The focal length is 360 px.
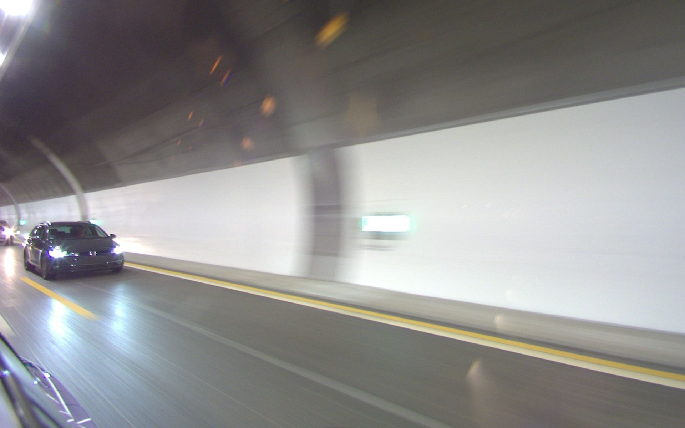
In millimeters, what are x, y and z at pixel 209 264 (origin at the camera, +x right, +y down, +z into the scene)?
(-4060, 1594, 11295)

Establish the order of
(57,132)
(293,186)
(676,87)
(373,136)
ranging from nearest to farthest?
(676,87), (373,136), (293,186), (57,132)

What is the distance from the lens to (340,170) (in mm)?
8124

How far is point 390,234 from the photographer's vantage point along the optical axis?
739cm

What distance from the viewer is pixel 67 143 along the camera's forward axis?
57.8 ft

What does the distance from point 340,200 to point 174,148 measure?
289 inches

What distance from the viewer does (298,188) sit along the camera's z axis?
9217mm

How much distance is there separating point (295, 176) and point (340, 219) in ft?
5.86

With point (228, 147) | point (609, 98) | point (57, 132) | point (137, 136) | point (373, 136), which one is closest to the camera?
point (609, 98)

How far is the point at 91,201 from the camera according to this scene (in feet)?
67.2

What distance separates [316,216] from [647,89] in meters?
6.36

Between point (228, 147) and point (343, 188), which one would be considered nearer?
point (343, 188)

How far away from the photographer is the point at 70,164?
774 inches

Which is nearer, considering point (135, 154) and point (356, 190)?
point (356, 190)

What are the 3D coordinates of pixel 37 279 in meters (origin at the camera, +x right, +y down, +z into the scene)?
(-7.44, 1.61, 8.83)

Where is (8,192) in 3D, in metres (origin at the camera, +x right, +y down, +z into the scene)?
(-31.13, -1.86, 33.64)

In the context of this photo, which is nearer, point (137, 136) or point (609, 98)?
point (609, 98)

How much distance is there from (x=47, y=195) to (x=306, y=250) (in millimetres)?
26811

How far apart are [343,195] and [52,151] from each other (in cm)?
1962

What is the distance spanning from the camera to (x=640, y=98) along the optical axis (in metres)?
4.68

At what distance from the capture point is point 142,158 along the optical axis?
14.3 metres

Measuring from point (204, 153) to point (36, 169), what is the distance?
1994 cm

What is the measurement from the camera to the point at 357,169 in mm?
7911
